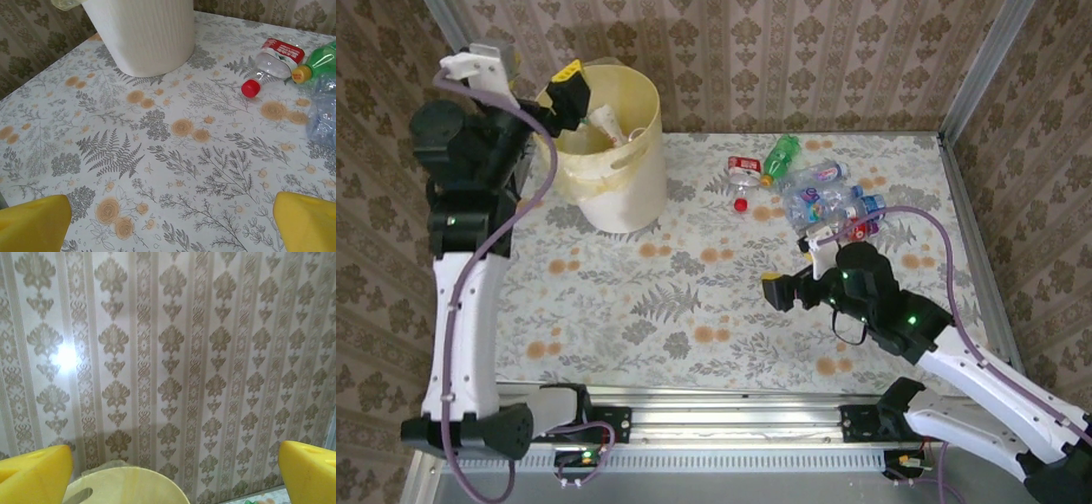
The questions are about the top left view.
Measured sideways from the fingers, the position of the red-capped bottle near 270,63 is 200 mm to the right.
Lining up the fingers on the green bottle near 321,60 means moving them 276 mm to the right and 24 mm up.
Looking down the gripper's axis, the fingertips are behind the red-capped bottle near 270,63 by 343 mm.
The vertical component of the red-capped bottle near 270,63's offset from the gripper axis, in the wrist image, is 14 mm up.
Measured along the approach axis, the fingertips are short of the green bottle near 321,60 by 310 mm.
